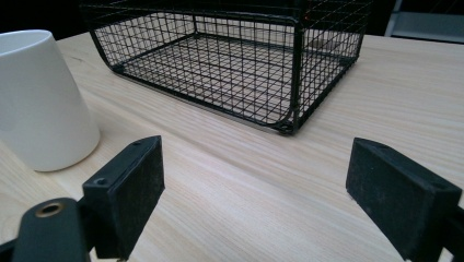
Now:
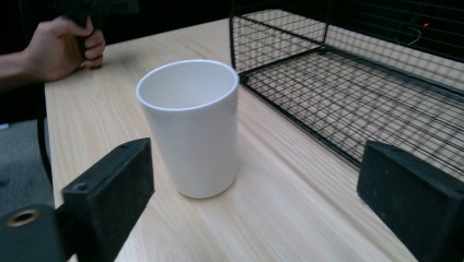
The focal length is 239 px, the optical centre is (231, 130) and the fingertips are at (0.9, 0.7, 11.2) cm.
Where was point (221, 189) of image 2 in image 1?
[82, 156]
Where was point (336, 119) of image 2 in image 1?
[205, 82]
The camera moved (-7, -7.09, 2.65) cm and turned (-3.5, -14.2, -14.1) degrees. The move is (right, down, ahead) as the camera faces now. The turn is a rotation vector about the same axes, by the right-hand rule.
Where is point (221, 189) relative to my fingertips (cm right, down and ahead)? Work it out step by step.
Match in image 1: (82, 156)
Lens distortion: small
Without the rotation = (82, 156) rotated by (3.5, 14.2, 14.1) degrees = (154, 113)
Shift in y = 113 − 189 = -76 px
Pixels from centre = 113 − 130 = -17 px
Depth = (focal length × move down − pixels from centre × move ahead) / shift = (239 × (-7.09) − (-17) × 2.65) / (-76) = (-1694.51 − (-45.05)) / (-76) = -1649.46 / (-76) = 21.7 cm
Right of the camera = (x − centre x) × depth / focal length = (221 − 231) × 21.7 / 239 = -0.9 cm
Down from the camera = (y − centre y) × depth / focal length = (189 − 130) × 21.7 / 239 = 5.4 cm
Offset = (right, down, depth) − fingertips = (-0.9, 5.4, 21.7) − (0.9, 0.7, 11.2) = (-1.8, 4.7, 10.5) cm
Between the fingers? no
